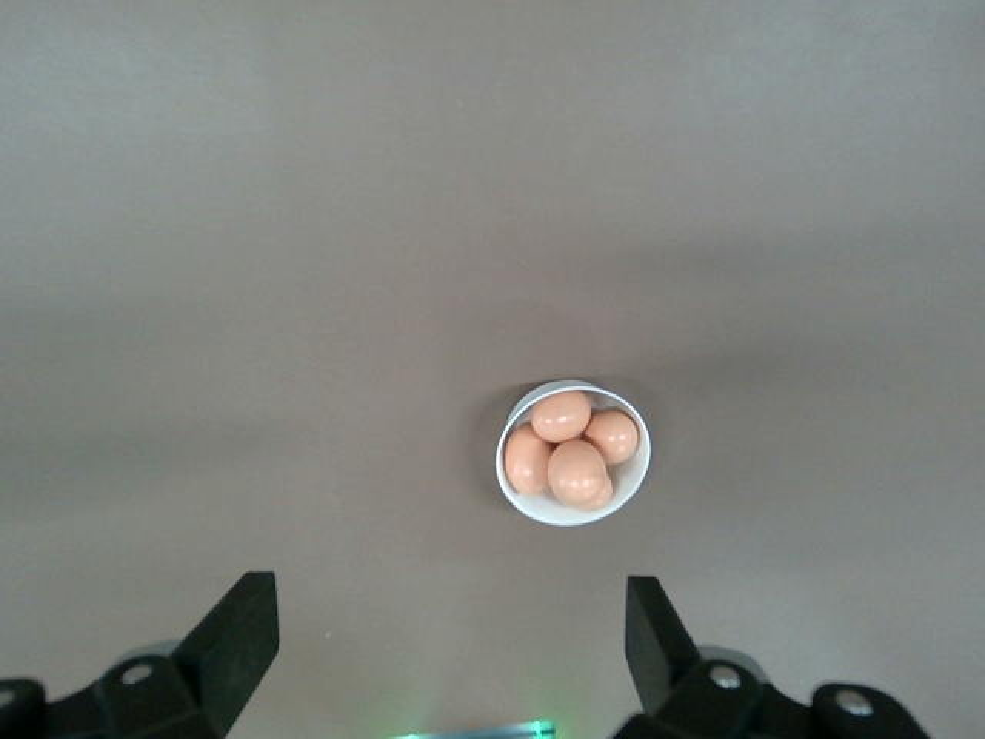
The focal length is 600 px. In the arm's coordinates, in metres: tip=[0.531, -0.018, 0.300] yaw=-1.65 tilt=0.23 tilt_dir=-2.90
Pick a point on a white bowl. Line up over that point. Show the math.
White bowl: pixel (545, 508)
Where the gripper would land: (447, 323)
Gap right in the picture ≈ 0.070 m
Gap up in the picture ≈ -0.144 m
Picture right, in the arm's axes = (cos(yaw), sin(yaw)) = (cos(-1.65), sin(-1.65)) = (-0.079, -0.997)
Picture up, in the arm's axes = (-sin(yaw), cos(yaw)) = (0.997, -0.079)
Move = gap right × picture right + gap up × picture up = 0.070 × (-0.079, -0.997) + (-0.144) × (0.997, -0.079) = (-0.149, -0.058) m
Goal = tip + move = (0.531, -0.018) + (-0.149, -0.058) = (0.382, -0.076) m
Length of the move = √((-0.149)² + (-0.058)²) = 0.160 m
Lined up before the move (within 0.02 m)? 0.160 ≥ 0.02, so no
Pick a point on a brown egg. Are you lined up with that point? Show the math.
Brown egg: pixel (559, 419)
Where the gripper would land: (447, 323)
Gap right in the picture ≈ 0.077 m
Gap up in the picture ≈ -0.062 m
Picture right, in the arm's axes = (cos(yaw), sin(yaw)) = (cos(-1.65), sin(-1.65)) = (-0.079, -0.997)
Picture up, in the arm's axes = (-sin(yaw), cos(yaw)) = (0.997, -0.079)
Move = gap right × picture right + gap up × picture up = 0.077 × (-0.079, -0.997) + (-0.062) × (0.997, -0.079) = (-0.068, -0.072) m
Goal = tip + move = (0.531, -0.018) + (-0.068, -0.072) = (0.463, -0.090) m
Length of the move = √((-0.068)² + (-0.072)²) = 0.099 m
Lined up (within 0.02 m)? 0.099 ≥ 0.02, so no
